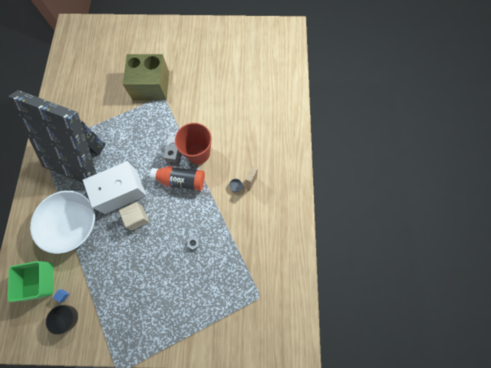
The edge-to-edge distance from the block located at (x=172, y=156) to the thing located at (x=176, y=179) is 21 millimeters.
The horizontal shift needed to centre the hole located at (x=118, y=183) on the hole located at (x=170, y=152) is 141 millimeters.
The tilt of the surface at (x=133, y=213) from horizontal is 0°.
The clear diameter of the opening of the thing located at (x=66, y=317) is 57 millimeters.
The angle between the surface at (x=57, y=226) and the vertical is 86°.
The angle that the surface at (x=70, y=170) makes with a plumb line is 25°.
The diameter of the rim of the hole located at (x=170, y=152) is 16 millimeters.
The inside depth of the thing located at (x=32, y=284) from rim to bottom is 47 millimeters.
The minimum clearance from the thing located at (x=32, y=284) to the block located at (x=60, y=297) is 13 millimeters.
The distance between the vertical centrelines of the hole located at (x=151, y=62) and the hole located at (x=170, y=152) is 241 millimeters.
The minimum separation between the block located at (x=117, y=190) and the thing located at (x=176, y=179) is 28 millimeters.
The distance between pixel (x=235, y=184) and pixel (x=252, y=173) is 74 millimeters.
